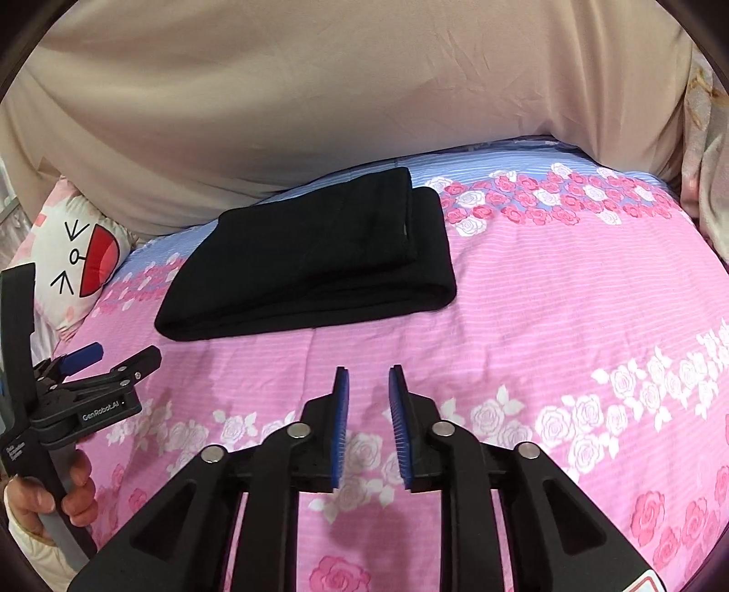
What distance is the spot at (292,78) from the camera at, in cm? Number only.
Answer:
23.2
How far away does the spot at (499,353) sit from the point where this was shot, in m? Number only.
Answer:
0.174
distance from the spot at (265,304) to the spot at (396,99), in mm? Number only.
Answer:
272
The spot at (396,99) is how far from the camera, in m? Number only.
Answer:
0.266
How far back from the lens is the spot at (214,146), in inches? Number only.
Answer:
12.2
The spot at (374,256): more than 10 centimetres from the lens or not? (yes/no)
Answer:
Yes
